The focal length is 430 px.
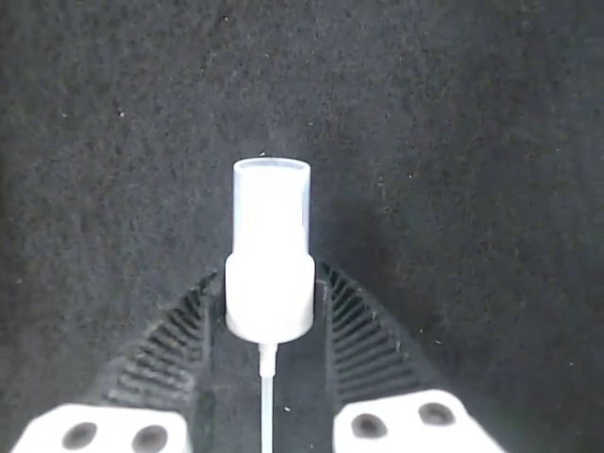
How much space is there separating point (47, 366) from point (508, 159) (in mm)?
182

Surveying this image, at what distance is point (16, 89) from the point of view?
153mm

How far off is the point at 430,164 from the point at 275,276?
0.252 ft

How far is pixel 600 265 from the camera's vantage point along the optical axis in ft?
0.506

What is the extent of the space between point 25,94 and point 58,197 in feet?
0.125

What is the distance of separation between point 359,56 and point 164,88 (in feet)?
0.229

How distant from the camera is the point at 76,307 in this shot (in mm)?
156

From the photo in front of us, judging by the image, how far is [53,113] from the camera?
0.153 m

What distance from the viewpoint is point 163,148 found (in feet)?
0.504

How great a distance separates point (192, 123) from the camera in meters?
0.153

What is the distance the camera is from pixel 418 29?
0.151m

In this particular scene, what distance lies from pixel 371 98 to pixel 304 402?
0.111 m

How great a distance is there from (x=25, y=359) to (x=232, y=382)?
76 millimetres

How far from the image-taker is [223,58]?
0.498ft

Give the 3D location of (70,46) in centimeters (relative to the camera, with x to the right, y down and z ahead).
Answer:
(-7.9, -6.1, 14.9)

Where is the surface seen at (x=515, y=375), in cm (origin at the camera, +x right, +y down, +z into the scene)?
(8.0, 5.6, 15.8)

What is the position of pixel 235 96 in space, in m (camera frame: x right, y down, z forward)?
(-0.022, -0.045, 0.153)

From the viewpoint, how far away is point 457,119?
0.153 meters
